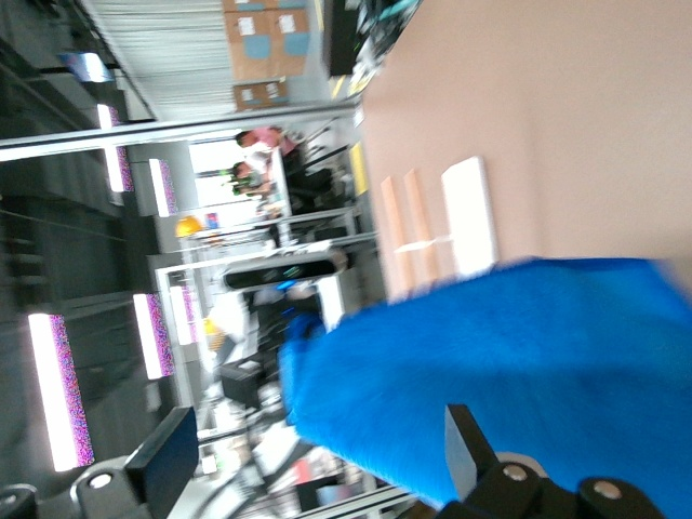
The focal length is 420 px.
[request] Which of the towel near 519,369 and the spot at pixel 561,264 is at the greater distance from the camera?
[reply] The spot at pixel 561,264.
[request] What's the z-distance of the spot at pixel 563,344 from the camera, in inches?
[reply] 8.9 in.
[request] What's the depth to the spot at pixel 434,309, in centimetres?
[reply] 25.3 cm.
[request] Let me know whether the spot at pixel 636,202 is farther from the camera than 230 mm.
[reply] Yes.
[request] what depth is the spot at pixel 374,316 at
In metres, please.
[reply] 0.257 m.
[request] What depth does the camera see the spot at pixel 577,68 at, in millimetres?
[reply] 428 mm.
